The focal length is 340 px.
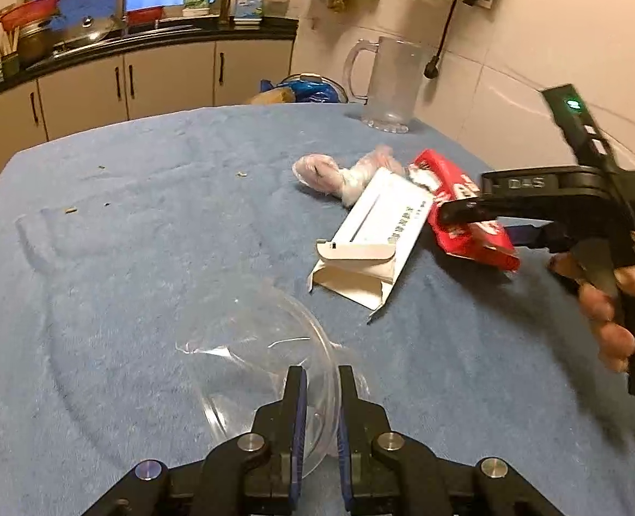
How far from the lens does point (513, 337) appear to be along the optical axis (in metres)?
0.212

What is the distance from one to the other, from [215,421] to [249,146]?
0.315m

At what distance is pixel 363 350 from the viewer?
0.618 ft

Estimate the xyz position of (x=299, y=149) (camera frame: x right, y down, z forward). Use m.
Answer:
(-0.022, -0.131, 0.387)

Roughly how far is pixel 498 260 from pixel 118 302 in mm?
276

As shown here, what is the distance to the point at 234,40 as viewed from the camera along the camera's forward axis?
3.713 ft

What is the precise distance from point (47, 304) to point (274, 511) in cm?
20.8

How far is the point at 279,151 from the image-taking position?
37.5cm

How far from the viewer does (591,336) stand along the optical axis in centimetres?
22.5

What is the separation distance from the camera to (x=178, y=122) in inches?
16.58

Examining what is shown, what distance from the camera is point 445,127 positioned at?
27.95 inches

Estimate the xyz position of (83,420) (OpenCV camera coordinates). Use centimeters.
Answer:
(-12.1, 7.9, 12.4)

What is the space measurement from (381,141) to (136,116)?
115.9 cm

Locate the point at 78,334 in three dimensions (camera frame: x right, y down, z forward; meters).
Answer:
(-0.145, 0.042, 0.161)

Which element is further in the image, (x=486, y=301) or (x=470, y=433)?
(x=486, y=301)

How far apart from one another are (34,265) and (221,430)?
20.0 centimetres

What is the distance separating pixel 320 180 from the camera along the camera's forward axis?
0.960ft

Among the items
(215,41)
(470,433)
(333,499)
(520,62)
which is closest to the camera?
(333,499)

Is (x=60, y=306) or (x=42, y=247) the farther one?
(x=42, y=247)

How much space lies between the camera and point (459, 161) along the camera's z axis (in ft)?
1.514

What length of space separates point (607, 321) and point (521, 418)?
83mm

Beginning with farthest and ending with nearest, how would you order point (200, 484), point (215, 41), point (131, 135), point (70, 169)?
point (215, 41) → point (131, 135) → point (70, 169) → point (200, 484)

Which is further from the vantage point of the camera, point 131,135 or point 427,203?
point 131,135
